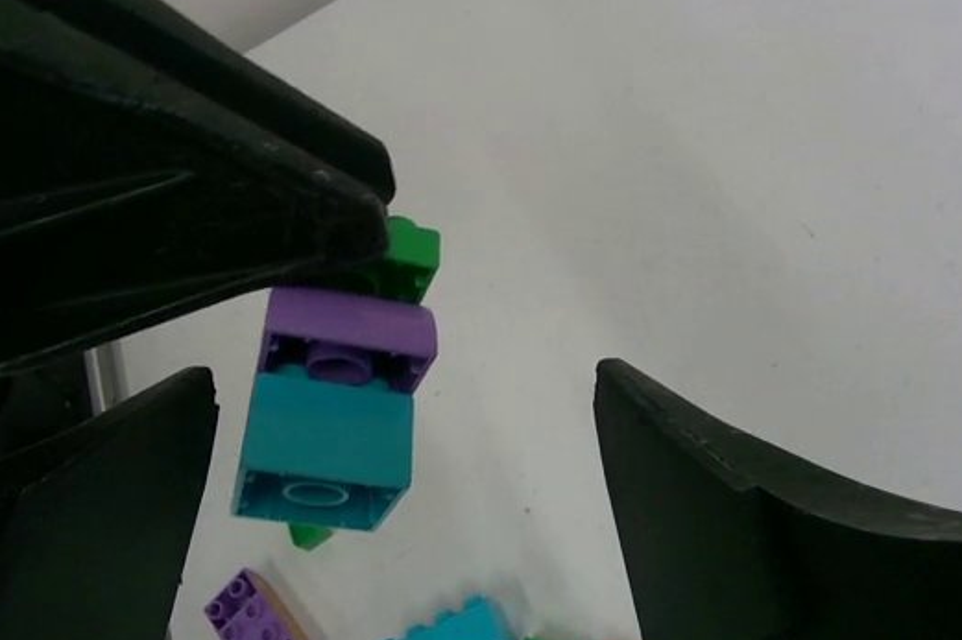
(1) Which sideways direction should the gripper take to line up with the purple lego at (261, 633)?
Solution: left
(2) what sideways direction should the teal lego at (325, 462) move in to be centred in the image horizontally?
Solution: right
(3) To drag the teal lego at (325, 462) across to the green brick at (399, 277), does it go up or down in the image?
Solution: up
(4) If a person carried the purple lego at (261, 633) to the teal lego at (325, 462), would they be moving it farther from the camera or closer to the camera?
Solution: closer
(5) Does sliding the purple lego at (261, 633) across to the green brick at (399, 277) bring it closer to the camera or take it farther from the camera?
Solution: closer
(6) On the screen, to get to the purple lego at (261, 633), which vertical direction does the green brick at (399, 277) need to take?
Solution: down
